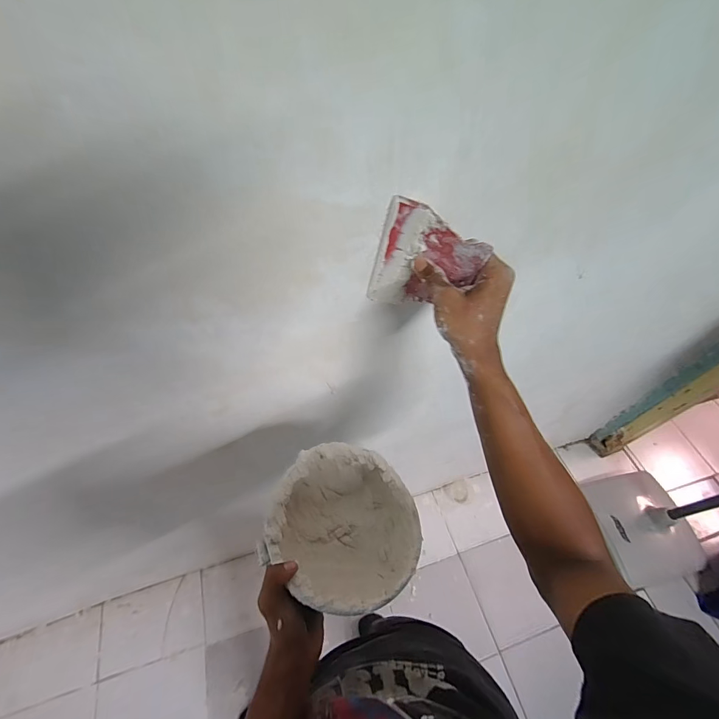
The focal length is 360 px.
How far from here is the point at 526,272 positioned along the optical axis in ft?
4.11

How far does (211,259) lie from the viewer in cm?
31.0

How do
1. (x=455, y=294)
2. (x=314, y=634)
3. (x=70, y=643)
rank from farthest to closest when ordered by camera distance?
1. (x=70, y=643)
2. (x=314, y=634)
3. (x=455, y=294)

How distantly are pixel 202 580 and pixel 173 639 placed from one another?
155 mm

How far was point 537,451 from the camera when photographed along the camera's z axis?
343 mm

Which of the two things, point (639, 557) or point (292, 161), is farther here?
point (639, 557)

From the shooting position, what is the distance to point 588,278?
111.8cm

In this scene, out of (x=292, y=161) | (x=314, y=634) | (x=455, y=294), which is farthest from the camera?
(x=314, y=634)

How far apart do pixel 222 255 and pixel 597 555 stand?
0.43m

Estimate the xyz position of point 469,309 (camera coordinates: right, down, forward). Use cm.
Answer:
(10.0, -4.6, 32.7)

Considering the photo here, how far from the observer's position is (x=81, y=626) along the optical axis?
1.05m

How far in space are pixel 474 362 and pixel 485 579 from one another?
1.18 meters

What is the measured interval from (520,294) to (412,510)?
1.09 metres

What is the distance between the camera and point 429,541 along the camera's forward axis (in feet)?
4.20

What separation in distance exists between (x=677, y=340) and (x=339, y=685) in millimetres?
1180

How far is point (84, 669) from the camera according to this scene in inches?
39.51

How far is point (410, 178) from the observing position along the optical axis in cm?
31.7

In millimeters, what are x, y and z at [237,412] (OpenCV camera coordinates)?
(-179, 77, 524)

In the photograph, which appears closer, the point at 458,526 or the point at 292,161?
the point at 292,161

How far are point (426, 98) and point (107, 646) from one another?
151.2cm

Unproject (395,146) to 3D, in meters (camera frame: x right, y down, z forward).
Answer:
(0.029, -0.173, 0.290)

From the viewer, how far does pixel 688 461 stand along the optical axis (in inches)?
57.96

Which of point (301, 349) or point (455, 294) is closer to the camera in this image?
point (455, 294)
